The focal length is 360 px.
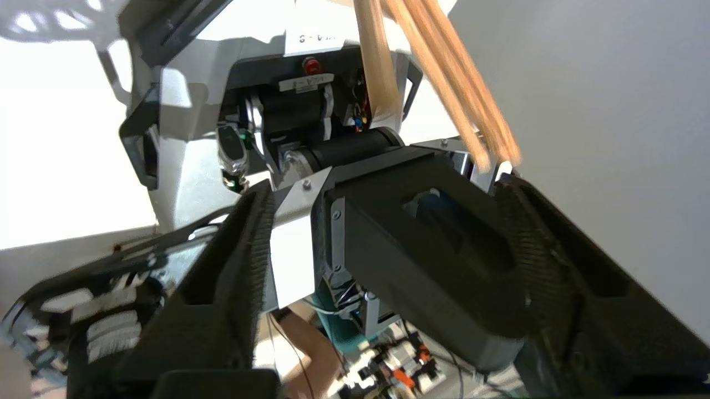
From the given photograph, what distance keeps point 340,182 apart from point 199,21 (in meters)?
0.270

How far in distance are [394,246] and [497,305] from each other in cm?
10.7

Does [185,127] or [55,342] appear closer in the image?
[55,342]

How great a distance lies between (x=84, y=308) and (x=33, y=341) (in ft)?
0.152

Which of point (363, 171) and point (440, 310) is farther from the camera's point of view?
point (363, 171)

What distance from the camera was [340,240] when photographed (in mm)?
437

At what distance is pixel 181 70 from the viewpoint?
1.574 feet

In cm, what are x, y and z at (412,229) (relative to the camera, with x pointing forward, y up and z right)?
(36.6, -2.7, 6.0)

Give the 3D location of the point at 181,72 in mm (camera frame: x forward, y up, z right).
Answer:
(482, 175, -231)

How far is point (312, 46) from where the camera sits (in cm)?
53.7

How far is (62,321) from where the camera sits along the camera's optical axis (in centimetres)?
31.0

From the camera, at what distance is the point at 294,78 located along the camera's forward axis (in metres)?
0.571

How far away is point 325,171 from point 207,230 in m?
0.152

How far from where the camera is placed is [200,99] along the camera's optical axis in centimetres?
51.3

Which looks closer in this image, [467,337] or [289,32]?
[467,337]

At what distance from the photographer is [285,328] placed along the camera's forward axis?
151.2 centimetres

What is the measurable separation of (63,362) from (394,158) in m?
0.399

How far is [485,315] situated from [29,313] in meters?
0.375

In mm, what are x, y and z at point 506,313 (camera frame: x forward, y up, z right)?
(288, -90, 123)

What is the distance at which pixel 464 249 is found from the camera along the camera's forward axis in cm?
40.8

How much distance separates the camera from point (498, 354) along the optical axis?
281 millimetres
